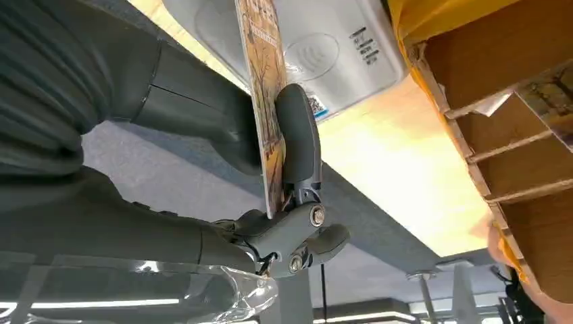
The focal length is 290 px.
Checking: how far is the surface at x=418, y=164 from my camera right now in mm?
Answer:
The surface at x=418, y=164 sits about 291 millimeters away.
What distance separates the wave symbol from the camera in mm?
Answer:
Close to 154 millimeters.
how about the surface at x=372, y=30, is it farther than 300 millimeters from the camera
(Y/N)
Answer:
N
